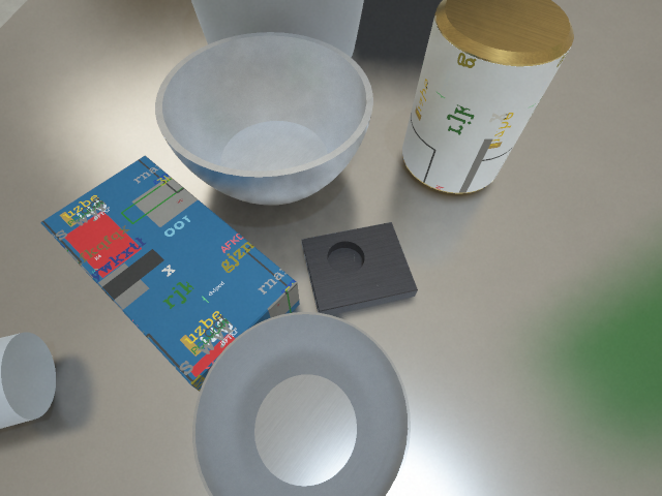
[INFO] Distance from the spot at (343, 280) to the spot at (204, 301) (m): 0.082 m
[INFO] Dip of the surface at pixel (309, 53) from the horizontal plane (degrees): 82°
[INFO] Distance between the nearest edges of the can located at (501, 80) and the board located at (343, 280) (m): 0.047 m
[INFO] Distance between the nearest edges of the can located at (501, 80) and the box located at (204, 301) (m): 0.128 m
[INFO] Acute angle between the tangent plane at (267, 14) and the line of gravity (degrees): 5°
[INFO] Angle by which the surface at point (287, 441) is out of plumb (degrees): 90°
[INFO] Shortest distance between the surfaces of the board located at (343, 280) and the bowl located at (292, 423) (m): 0.023 m
